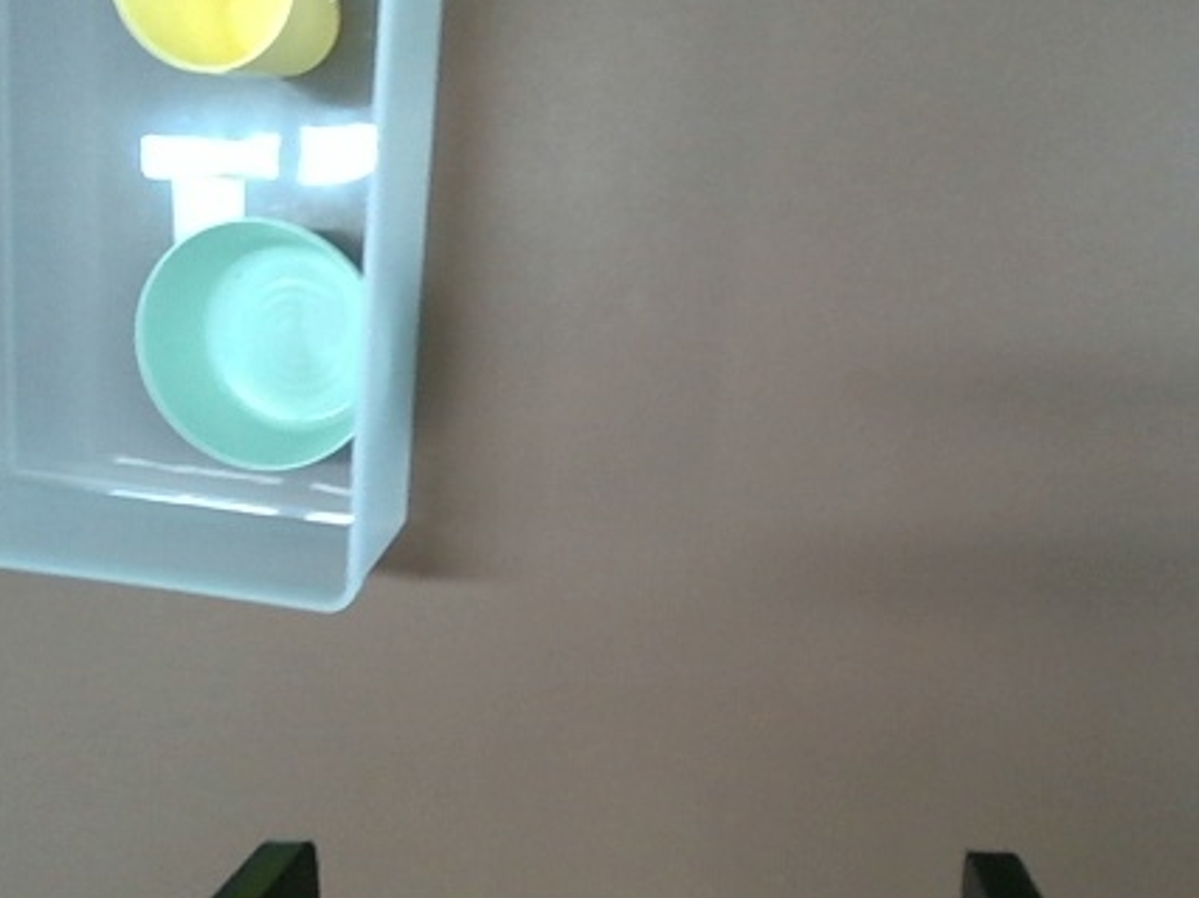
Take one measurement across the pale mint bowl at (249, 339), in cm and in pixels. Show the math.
Real size ≈ 12.1 cm
Edges: (249, 220), (249, 468)
Size in pixels = 468 − 220 = 248 px
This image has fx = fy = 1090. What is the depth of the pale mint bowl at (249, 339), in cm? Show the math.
Distance from the camera = focal length × real size / size in pixels = 1090 × 12.1 / 248 = 53.2 cm
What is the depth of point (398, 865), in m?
0.629
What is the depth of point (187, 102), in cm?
54.0
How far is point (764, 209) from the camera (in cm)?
54.0
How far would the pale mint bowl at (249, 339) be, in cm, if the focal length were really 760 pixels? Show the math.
Distance from the camera = focal length × real size / size in pixels = 760 × 12.1 / 248 = 37.1 cm
